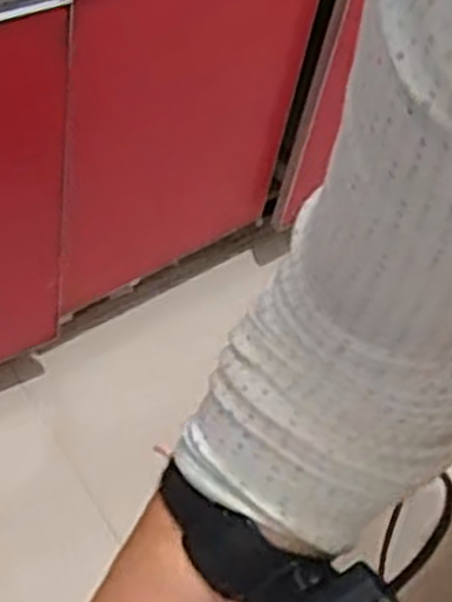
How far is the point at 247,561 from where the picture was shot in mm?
426

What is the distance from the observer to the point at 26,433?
4.160 feet

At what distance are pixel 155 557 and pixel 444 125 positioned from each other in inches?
10.25

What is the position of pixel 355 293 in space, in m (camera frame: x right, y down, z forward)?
(0.049, -0.004, 0.343)

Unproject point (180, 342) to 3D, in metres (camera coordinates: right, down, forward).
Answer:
(-0.076, 0.064, 1.401)

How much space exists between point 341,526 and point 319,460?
0.036 metres

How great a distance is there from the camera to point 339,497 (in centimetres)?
40.9

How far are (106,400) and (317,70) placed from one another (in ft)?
1.919

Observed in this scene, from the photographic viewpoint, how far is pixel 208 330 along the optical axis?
141.9 centimetres

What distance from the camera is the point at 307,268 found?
376 millimetres

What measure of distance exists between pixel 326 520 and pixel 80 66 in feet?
2.004

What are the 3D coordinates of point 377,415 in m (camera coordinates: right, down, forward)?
(0.063, 0.047, 0.395)

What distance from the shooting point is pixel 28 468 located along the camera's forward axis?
1.250 m

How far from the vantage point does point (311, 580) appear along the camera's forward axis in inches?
16.59

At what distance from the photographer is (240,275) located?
58.55 inches

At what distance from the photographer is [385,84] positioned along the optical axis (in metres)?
0.283

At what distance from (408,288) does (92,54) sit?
0.645m
